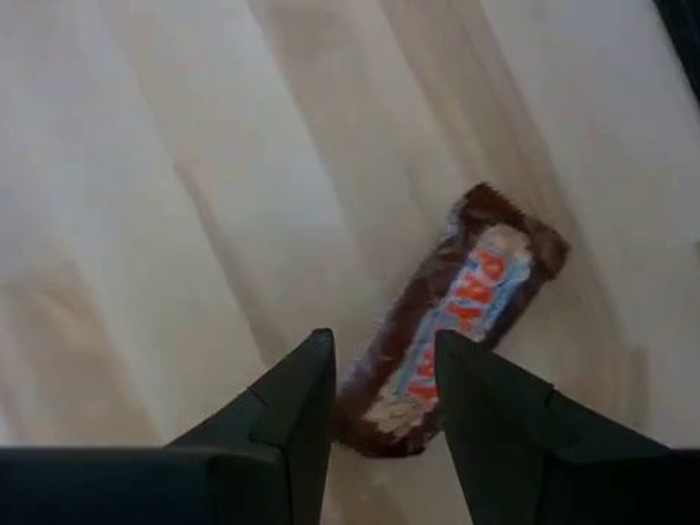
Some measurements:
The range from the camera to the spot at pixel x=245, y=433 is 6.1cm.
The range from the camera to the spot at pixel x=379, y=492 is 16.5cm.
The range from the camera to the brown-red mini bar near x=468, y=289 is 14.8cm.
The range from the camera to the spot at pixel x=471, y=395 is 8.2cm.
The range from the camera to the spot at pixel x=255, y=113 is 16.2cm.
The range from the camera to the spot at pixel x=430, y=70 is 16.9cm.
Along the camera's viewing axis, the spot at pixel x=200, y=121 is 16.0cm out.
The camera is separated from the spot at pixel x=340, y=502 by 16.4cm.
